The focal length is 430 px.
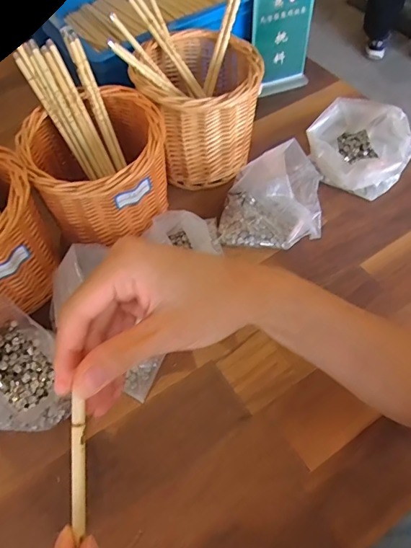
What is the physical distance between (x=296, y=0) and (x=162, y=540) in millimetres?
736

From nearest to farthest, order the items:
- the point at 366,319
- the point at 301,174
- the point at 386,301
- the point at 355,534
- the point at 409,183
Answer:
the point at 366,319, the point at 355,534, the point at 386,301, the point at 301,174, the point at 409,183

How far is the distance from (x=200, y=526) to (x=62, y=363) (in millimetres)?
258

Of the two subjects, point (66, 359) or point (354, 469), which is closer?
point (66, 359)

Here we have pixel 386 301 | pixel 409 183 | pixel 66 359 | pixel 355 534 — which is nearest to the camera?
pixel 66 359

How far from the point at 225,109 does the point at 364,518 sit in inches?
18.31

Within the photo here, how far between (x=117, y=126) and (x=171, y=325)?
40.1 centimetres

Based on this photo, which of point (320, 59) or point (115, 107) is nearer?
point (115, 107)

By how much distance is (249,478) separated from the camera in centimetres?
42.2

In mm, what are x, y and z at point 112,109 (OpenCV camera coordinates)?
(-118, -209, 550)

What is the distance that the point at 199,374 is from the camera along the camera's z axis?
0.492m

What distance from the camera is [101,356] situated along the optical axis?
22.6 cm

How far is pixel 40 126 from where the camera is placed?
20.36 inches

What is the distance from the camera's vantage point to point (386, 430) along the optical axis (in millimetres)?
444

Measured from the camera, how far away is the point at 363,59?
7.363 ft

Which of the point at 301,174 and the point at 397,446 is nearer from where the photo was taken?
the point at 397,446

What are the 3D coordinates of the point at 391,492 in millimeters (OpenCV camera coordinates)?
(181, 213, 420)

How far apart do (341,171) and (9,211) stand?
41.3cm

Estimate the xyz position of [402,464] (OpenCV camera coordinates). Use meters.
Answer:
(0.197, 0.191, 0.432)

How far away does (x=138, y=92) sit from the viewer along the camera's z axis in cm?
52.4

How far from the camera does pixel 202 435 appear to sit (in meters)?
0.447

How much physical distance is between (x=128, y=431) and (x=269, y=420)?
0.483 ft

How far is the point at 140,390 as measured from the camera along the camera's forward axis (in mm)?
478
